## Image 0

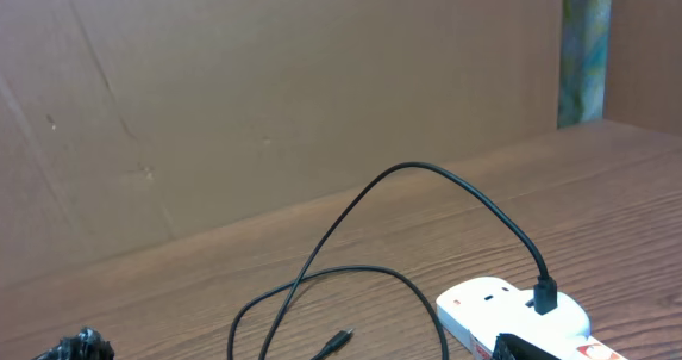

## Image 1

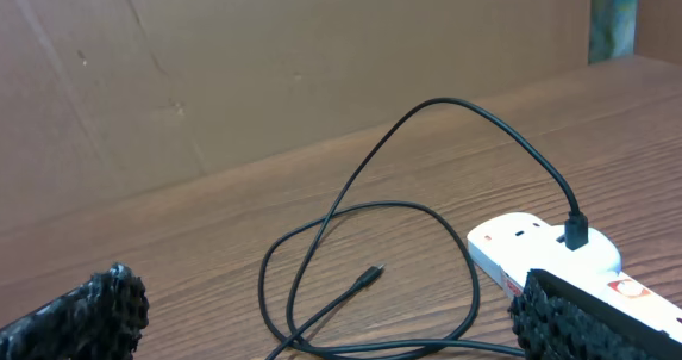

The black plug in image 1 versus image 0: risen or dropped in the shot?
risen
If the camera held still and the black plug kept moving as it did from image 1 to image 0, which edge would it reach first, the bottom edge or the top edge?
the bottom edge
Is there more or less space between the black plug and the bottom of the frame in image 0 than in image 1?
less
